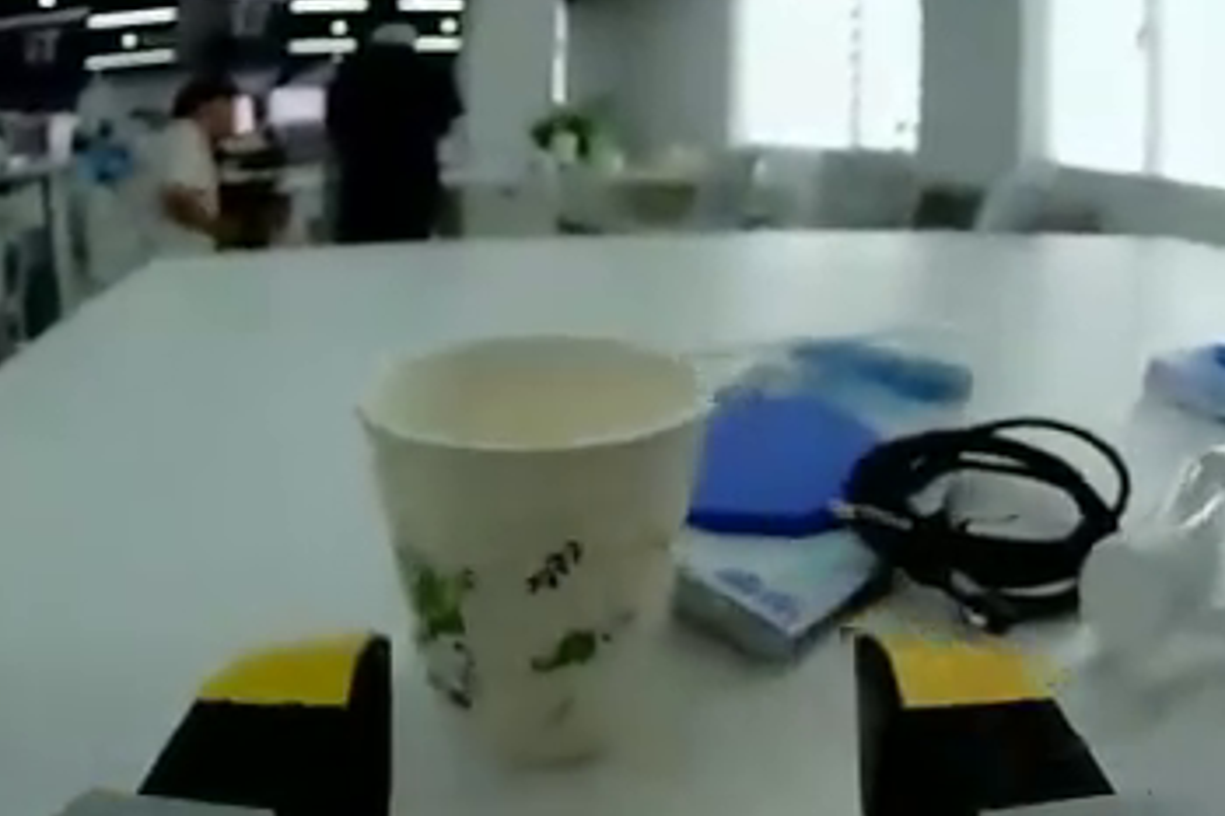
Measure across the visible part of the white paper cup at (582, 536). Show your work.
True size ≈ 5.5 cm
Edges: (403, 579), (683, 513)
Apparent size = sqrt((683 - 403)^2 + (579 - 513)^2) = 288 px
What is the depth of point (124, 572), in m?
0.191
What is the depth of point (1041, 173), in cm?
145.9
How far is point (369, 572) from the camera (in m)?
0.212
